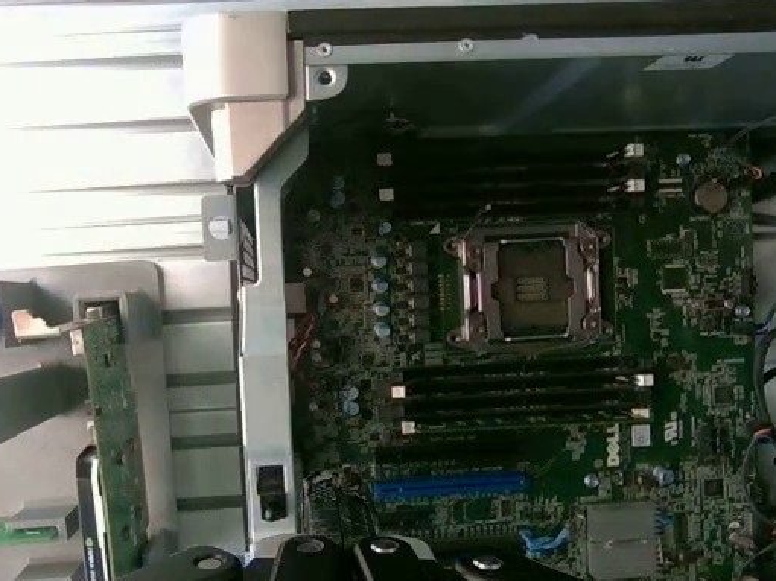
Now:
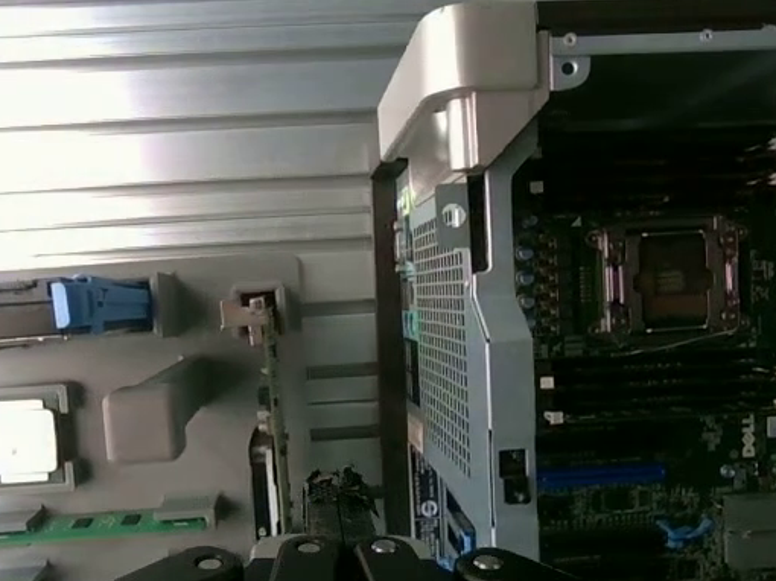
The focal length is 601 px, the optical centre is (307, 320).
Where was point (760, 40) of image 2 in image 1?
[524, 49]
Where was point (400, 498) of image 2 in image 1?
hidden
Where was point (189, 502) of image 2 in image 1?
[47, 511]
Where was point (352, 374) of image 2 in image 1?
[214, 383]
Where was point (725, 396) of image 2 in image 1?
[587, 405]
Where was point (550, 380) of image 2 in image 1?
[400, 390]
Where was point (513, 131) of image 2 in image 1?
[267, 142]
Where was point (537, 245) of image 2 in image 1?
[394, 252]
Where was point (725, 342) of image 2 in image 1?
[587, 351]
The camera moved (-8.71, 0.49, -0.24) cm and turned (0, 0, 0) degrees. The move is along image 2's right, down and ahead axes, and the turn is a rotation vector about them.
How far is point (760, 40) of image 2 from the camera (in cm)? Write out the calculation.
Same point in image 1: (524, 49)
Lens distortion: small
Corrected for the turn = (524, 49) rotated by (0, 0, 0) degrees = (524, 49)
Shift in x = 524 - 760 = -236 px
Pixels from centre = 524 - 307 = 217 px
Depth = (focal length * move right - pixels from centre * move ahead) / shift = (601 * (-8.71) - 217 * (-0.24)) / (-236) = (-5234.71 - (-52.08)) / (-236) = -5182.63 / (-236) = 22.0 cm
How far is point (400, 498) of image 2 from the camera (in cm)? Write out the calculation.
Same point in image 1: hidden, so can't triangulate
Depth by eye ~ 37.0 cm
